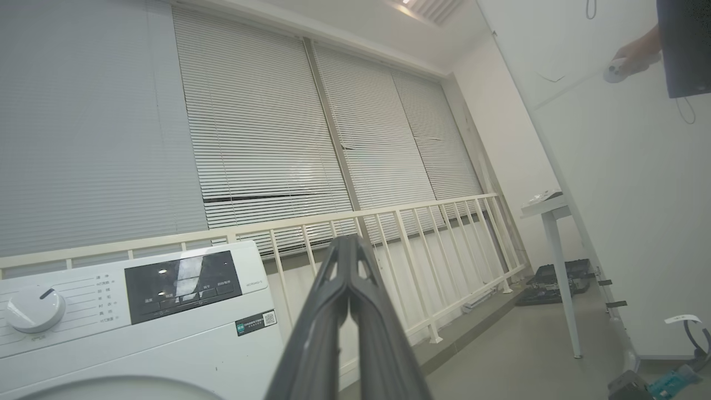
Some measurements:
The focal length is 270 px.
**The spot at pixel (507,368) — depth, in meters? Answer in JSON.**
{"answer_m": 1.253}

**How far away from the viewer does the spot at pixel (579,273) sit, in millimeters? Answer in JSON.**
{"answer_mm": 1988}

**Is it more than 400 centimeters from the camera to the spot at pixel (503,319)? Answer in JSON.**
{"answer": false}

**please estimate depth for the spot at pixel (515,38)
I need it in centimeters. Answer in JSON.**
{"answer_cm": 113.7}

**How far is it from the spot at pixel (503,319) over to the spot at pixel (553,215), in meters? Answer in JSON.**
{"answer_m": 0.941}

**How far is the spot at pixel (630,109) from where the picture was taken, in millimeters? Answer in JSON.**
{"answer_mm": 866}

